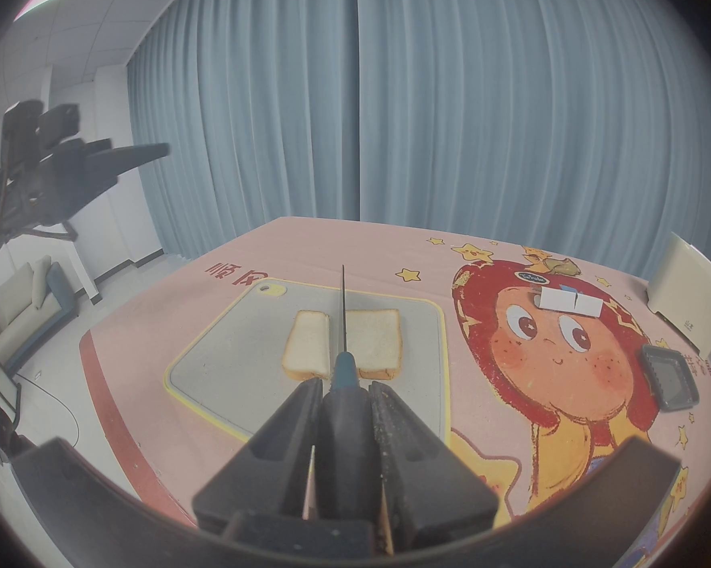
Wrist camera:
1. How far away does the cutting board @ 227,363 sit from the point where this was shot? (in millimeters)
169mm or so.
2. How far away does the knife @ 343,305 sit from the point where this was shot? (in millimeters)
238mm or so.
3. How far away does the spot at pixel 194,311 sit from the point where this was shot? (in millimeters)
230mm or so.
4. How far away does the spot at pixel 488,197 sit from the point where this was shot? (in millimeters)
712mm or so.
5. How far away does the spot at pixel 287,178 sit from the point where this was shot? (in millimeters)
1024mm or so.
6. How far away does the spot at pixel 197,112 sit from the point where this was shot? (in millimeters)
935mm or so.
